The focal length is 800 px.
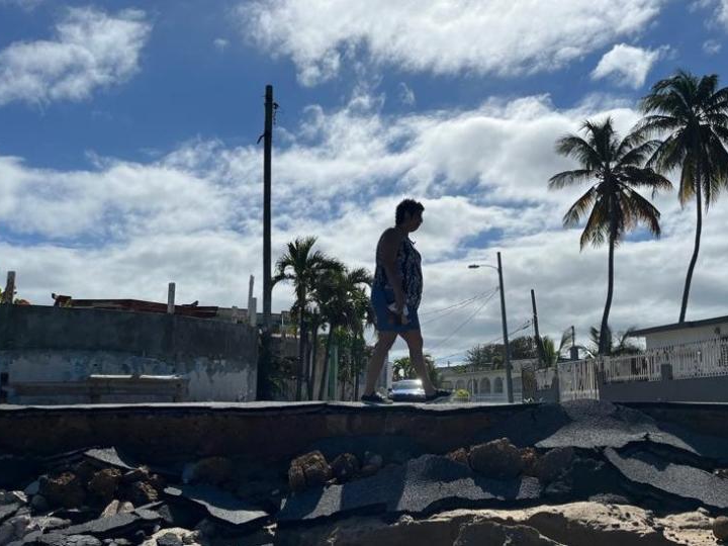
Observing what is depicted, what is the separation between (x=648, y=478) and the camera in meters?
4.67

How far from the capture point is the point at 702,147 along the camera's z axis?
92.4 feet

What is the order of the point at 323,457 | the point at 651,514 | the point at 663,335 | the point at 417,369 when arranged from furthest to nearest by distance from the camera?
1. the point at 663,335
2. the point at 417,369
3. the point at 323,457
4. the point at 651,514

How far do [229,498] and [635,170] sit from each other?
2746 centimetres

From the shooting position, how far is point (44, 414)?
5.78 metres

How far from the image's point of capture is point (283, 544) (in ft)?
14.9

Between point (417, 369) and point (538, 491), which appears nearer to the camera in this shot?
point (538, 491)

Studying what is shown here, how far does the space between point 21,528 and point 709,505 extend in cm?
396

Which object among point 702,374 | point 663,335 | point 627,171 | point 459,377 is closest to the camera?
point 702,374

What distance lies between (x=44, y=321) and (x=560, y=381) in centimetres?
1353

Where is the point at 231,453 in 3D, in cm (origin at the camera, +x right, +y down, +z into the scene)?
(-95, 129, 576)

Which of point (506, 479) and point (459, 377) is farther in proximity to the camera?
point (459, 377)

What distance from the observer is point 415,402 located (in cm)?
614

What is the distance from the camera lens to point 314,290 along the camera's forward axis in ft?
100

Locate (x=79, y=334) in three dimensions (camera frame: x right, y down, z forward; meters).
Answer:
(-5.25, 1.13, 15.06)

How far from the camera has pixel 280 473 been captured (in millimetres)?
5463

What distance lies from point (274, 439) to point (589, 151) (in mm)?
26898

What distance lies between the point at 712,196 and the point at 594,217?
4335 millimetres

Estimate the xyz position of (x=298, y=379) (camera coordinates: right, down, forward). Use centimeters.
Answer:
(-239, 393, 2956)

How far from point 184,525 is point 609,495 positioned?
253 centimetres

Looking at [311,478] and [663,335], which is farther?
[663,335]

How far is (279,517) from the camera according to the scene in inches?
185

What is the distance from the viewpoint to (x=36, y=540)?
4.62 meters
